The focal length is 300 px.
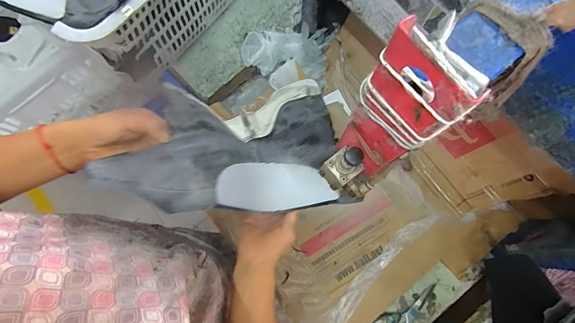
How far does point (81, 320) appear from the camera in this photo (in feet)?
0.65

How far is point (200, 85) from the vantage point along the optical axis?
0.66 meters

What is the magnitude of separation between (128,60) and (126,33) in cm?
8.9

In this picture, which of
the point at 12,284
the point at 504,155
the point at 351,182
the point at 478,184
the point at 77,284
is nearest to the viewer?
the point at 12,284

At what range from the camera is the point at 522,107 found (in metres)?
0.36

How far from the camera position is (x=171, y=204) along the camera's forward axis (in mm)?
311

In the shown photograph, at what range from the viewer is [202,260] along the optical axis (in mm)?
384

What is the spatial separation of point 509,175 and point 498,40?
15.66 inches

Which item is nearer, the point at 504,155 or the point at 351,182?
the point at 351,182

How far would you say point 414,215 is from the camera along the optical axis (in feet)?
2.07

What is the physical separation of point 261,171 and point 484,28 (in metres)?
0.30

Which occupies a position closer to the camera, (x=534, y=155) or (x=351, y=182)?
(x=351, y=182)

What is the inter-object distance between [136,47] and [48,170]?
26.5cm

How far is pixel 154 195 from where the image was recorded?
31.0 cm

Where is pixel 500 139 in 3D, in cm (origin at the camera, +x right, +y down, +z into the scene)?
(36.8, -3.8, 52.3)

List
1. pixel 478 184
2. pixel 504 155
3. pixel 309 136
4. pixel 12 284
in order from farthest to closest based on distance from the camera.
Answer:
pixel 478 184 > pixel 504 155 > pixel 309 136 > pixel 12 284

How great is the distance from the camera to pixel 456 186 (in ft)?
2.09

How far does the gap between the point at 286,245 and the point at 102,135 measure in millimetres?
263

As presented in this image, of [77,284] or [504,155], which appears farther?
[504,155]

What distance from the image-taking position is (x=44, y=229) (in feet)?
0.92

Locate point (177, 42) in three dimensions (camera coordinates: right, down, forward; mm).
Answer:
(-212, -229, 580)

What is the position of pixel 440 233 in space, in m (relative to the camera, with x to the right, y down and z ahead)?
(0.320, 0.150, 0.633)

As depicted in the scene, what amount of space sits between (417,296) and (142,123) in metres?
0.60
